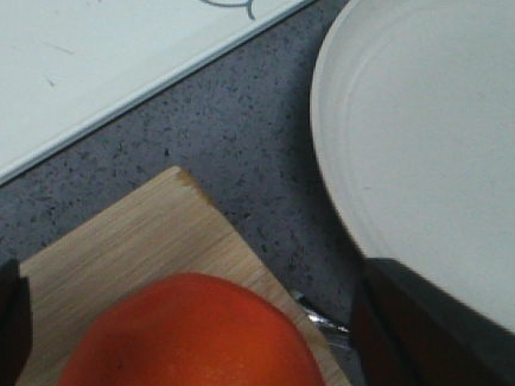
hand lined up w/ the cutting board near (165, 229) to within 0.7 centimeters? no
left or right to line up w/ the plate near (440, 112)? right
